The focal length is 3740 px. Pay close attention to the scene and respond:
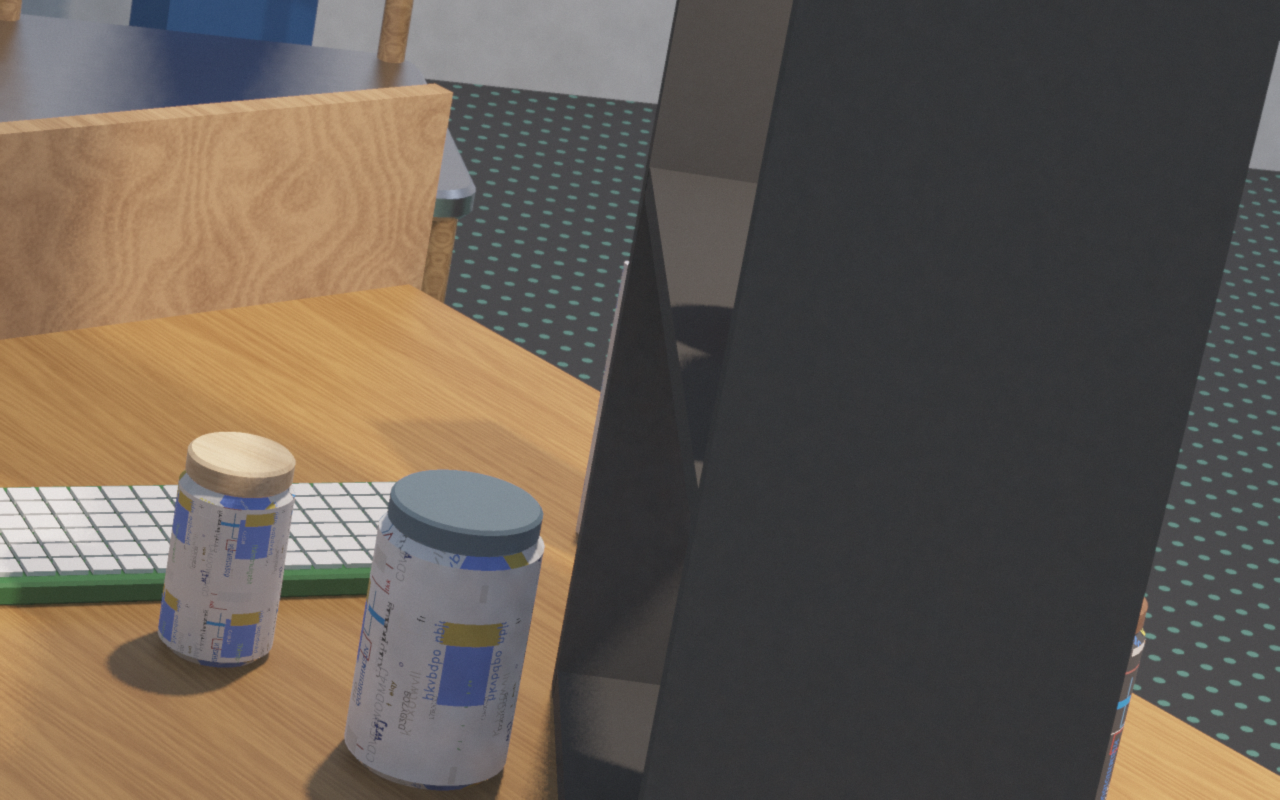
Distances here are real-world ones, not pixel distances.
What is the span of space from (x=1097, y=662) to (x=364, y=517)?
0.738m

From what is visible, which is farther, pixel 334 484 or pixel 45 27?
pixel 45 27

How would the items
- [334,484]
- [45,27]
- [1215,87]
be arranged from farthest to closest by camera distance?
[45,27] > [334,484] > [1215,87]

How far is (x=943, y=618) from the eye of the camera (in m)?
1.567

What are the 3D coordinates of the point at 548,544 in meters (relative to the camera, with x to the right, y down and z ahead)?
(-0.056, 0.088, 2.276)

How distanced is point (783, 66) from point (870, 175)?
5.6 centimetres

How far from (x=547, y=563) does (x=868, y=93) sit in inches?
31.95

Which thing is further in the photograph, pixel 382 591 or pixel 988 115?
pixel 382 591

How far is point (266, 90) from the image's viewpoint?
3.548m

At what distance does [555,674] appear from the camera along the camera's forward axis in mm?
2078

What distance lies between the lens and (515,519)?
191.9cm

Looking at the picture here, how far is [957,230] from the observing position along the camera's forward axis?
150.4 centimetres

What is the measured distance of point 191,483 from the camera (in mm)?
2013

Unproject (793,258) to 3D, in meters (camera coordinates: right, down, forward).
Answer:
(0.062, -0.057, 1.506)

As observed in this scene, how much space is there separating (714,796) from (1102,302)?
0.889 feet

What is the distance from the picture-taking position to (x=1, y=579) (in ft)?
6.772

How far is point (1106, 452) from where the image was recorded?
1543mm
